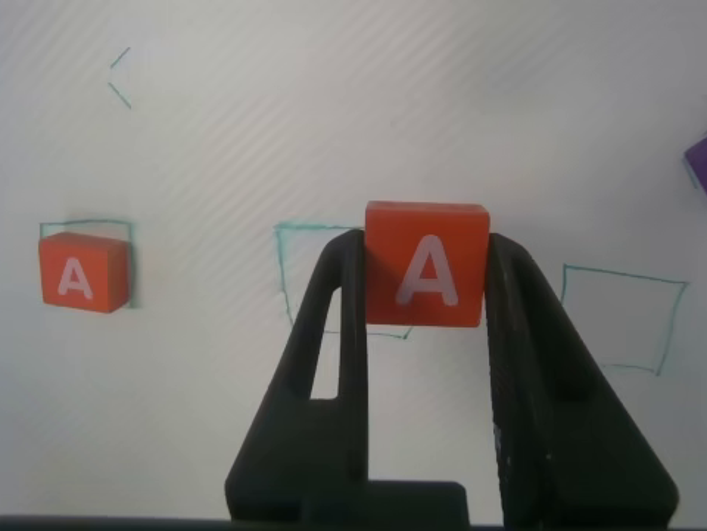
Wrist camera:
Need to know the nearer one: the spot at (626, 429) or the block @ (429, 266).
the spot at (626, 429)
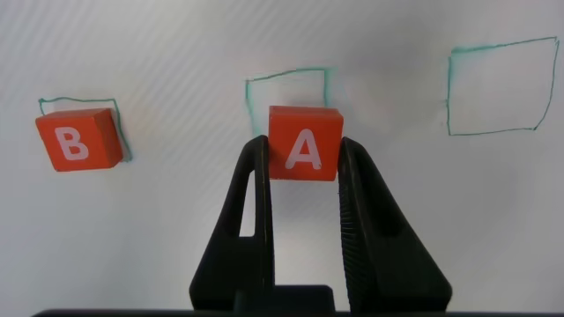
Need to know the nearer one: the green-outlined square @ (286, 84) or the spot at (537, 267).
the green-outlined square @ (286, 84)
